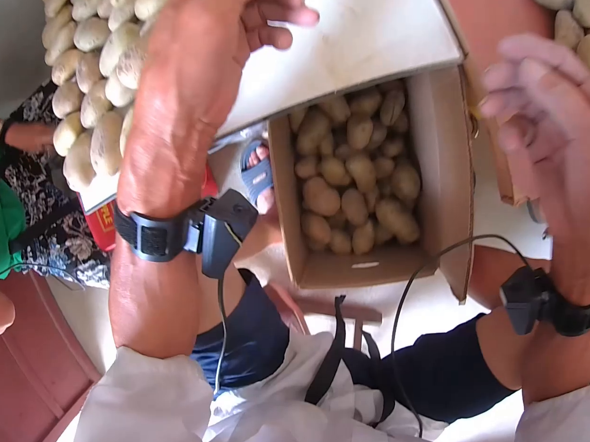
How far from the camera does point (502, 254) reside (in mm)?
359

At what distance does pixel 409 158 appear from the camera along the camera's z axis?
1.910 feet

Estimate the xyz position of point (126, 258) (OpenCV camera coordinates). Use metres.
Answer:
(-0.127, 0.028, 0.190)

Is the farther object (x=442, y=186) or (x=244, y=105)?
(x=442, y=186)

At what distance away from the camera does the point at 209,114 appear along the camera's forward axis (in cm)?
15.9

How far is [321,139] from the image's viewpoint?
567mm

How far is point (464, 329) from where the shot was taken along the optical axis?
0.368 metres

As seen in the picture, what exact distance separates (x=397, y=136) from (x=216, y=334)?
50.1 cm

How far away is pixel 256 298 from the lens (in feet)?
1.218

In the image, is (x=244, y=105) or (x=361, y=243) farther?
(x=361, y=243)

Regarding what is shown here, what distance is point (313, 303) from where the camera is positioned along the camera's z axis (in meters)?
0.778

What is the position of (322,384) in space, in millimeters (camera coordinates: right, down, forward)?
(35, 239, 373)

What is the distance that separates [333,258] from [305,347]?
25.1 cm

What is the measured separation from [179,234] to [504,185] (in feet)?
1.152

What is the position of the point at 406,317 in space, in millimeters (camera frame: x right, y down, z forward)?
(316, 279, 758)

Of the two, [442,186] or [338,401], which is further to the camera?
[442,186]

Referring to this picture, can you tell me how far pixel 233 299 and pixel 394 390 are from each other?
0.268 metres

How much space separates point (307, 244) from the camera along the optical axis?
669 millimetres

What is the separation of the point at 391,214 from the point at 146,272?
0.456 m

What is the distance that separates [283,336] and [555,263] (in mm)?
361

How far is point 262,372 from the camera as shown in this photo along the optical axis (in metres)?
0.356
